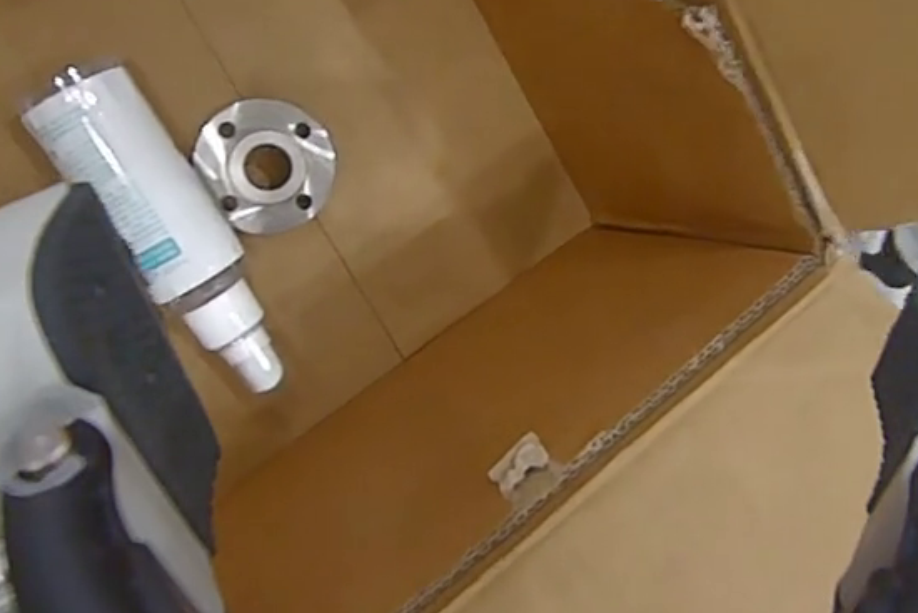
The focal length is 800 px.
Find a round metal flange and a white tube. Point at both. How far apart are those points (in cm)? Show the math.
Round metal flange: pixel (262, 156), depth: about 33.7 cm
White tube: pixel (92, 126), depth: about 28.6 cm
Gap across the image: about 4.7 cm
Depth gap = 33.7 - 28.6 = 5.1 cm
Distance = sqrt(gap across the image^2 + depth gap^2) = sqrt(4.7^2 + 5.1^2) = 6.9 cm
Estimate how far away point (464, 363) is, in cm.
33.8
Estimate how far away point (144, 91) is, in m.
0.329
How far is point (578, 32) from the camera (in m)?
0.329
